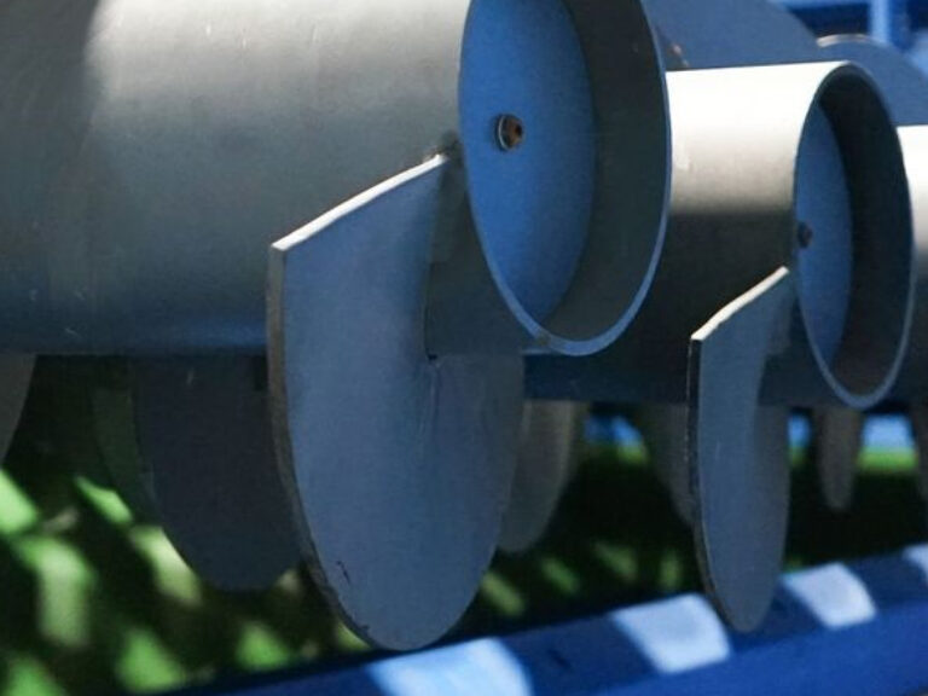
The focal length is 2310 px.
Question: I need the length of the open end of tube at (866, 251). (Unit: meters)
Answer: The true length of the open end of tube at (866, 251), not its pixel size, is 0.20 m.

